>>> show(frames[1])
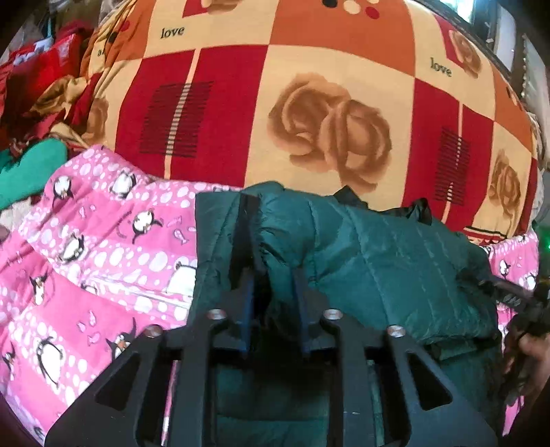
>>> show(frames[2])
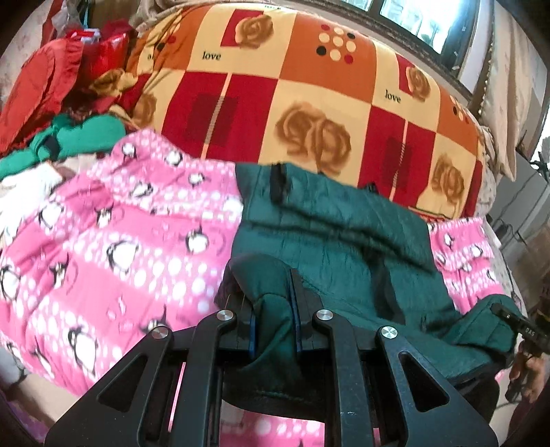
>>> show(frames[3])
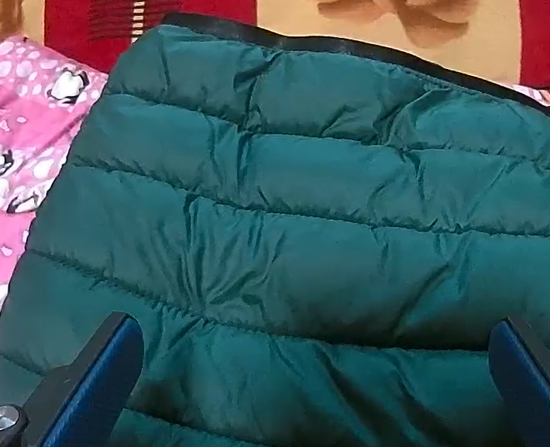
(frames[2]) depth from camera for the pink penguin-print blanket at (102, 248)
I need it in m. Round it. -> About 0.23 metres
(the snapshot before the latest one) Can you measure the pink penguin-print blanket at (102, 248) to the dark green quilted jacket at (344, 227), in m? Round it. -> About 0.36 metres
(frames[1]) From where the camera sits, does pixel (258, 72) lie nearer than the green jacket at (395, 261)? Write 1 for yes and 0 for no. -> 0
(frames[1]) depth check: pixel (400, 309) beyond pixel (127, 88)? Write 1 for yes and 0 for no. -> 0
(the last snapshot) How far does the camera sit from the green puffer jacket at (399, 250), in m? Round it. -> About 0.15 metres
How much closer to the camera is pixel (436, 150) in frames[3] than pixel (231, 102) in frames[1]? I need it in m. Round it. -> 0.11 metres
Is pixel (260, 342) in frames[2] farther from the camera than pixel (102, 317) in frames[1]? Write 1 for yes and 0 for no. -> 0
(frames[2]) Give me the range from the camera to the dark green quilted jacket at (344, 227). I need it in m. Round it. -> About 0.32 metres
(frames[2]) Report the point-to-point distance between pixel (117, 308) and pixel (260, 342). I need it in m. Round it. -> About 0.21 metres
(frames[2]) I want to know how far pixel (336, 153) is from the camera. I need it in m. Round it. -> About 0.50 metres
